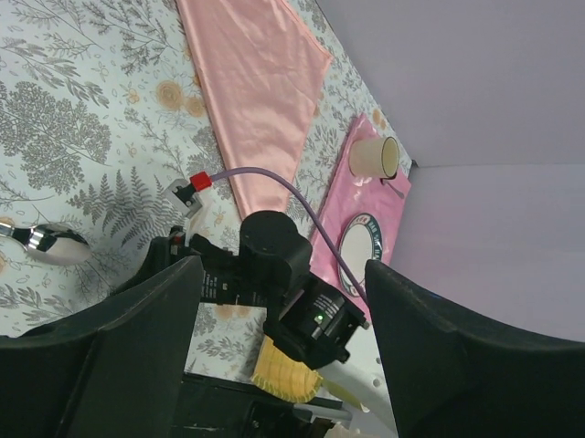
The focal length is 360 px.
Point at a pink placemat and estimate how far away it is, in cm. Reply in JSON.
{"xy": [354, 195], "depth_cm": 82.8}
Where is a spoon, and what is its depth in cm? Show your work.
Position in the image: (51, 244)
Edge pixels: (44, 261), (46, 224)
Apparent span = √((46 - 44)² + (261 - 224)²) = 37 px
True span ≈ 3.9 cm
Depth = focal length × true span / apparent span = 360 × 3.9 / 37 = 37.9 cm
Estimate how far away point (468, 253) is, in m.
0.922
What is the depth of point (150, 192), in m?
0.467
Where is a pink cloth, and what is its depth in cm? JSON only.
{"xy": [260, 63], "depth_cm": 59.5}
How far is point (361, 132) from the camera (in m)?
0.817
